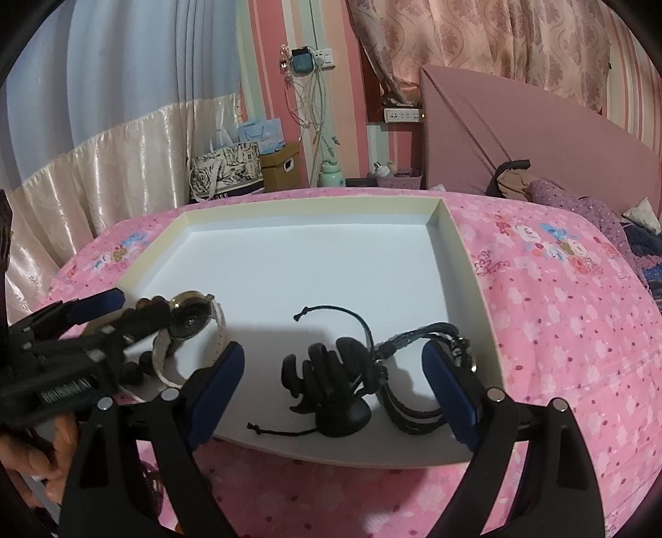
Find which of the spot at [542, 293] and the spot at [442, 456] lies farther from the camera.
spot at [542, 293]
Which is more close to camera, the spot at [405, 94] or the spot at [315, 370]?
spot at [315, 370]
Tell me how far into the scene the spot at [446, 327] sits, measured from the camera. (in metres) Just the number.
0.148
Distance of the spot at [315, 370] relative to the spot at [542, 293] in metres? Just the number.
0.190
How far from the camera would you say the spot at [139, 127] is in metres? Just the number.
0.455
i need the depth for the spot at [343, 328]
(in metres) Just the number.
0.175
